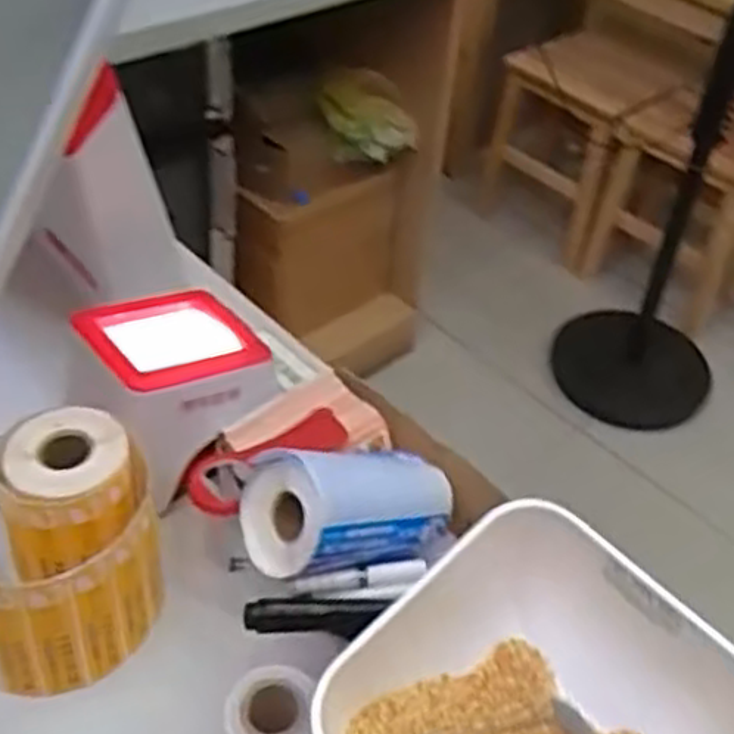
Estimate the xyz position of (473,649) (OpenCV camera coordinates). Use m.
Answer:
(0.059, 0.152, 0.535)

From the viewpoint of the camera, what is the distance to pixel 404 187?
5.997 ft

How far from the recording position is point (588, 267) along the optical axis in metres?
2.357

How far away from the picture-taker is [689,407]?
200.9cm

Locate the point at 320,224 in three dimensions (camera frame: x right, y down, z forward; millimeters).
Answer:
(-89, -276, 1843)

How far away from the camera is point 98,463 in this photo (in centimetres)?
53.3

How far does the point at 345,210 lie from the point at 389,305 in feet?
0.834

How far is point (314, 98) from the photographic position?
1630 millimetres

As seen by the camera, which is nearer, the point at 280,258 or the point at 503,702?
the point at 503,702

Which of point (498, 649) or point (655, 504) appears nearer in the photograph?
point (498, 649)

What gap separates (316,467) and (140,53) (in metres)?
0.815

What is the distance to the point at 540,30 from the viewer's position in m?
2.483

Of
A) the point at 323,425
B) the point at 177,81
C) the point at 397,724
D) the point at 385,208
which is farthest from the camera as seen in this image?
the point at 385,208

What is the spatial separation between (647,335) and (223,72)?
37.68 inches

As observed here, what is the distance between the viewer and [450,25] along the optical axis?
156.7 cm

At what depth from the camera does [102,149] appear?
627 mm

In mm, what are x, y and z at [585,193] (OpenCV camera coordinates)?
(514, -407, 2201)

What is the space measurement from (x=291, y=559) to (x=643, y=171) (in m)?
1.750

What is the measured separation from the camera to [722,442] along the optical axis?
2099 mm

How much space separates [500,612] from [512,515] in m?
0.074

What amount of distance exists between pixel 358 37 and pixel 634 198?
896 mm

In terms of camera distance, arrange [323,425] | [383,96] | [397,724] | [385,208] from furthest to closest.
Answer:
[385,208]
[383,96]
[323,425]
[397,724]
